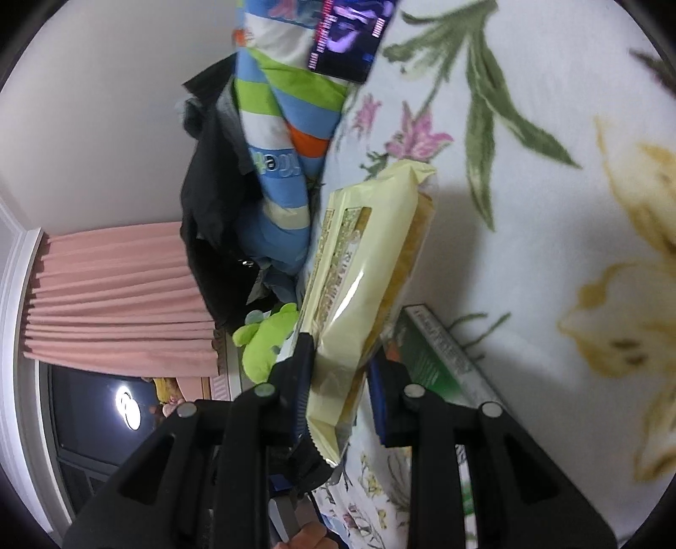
Q1. Estimate how far from the lens point column 393, row 76 is. A rough figure will do. Spell it out.
A1. Eighteen centimetres.

Q2. Need the farther of point column 418, row 330 and point column 515, row 131 from the camera.
A2. Point column 418, row 330.

Q3. I need to know which of point column 332, row 405 and point column 464, row 411 is farther from the camera.
A3. Point column 332, row 405.

Q4. I'm trying to tell which is farther from the camera, point column 266, row 233 or point column 267, row 103.
A4. Point column 266, row 233.

Q5. What distance separates point column 393, row 76 from point column 464, row 411? A rough figure will do. Spell it out.
A5. Twenty-five centimetres.

Q6. Can you measure point column 267, row 103 to point column 332, row 405? A rough figure will do. Spell it out.
A6. Thirty-eight centimetres.

Q7. Any idea how far point column 266, row 233 is from point column 515, row 131? A rough figure will do. Spell it out.
A7. Forty-three centimetres.

